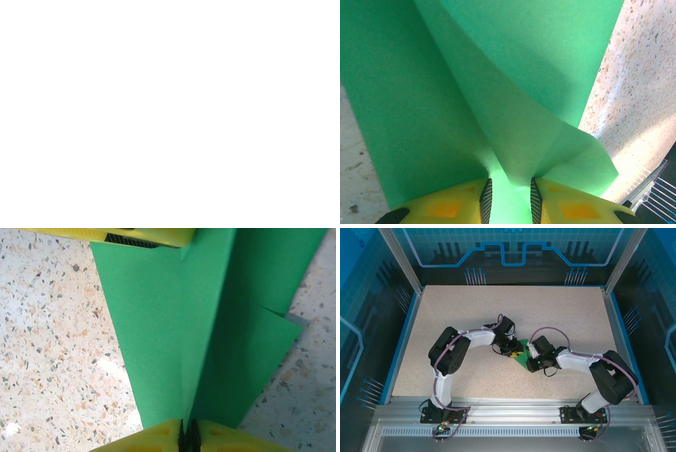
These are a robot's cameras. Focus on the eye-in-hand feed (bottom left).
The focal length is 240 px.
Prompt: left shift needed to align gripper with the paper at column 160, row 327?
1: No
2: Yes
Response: 2

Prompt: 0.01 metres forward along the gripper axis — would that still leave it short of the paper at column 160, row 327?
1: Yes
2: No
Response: 1

